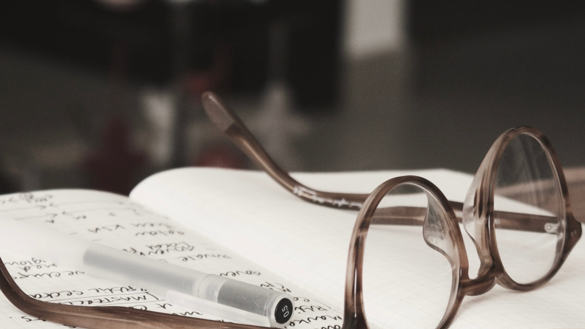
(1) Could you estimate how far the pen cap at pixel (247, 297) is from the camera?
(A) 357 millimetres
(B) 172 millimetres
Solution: (A) 357 millimetres
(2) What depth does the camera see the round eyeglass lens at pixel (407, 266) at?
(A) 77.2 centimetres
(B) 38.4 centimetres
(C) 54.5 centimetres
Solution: (B) 38.4 centimetres
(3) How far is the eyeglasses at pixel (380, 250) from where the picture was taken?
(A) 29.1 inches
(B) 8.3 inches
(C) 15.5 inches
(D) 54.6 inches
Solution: (C) 15.5 inches
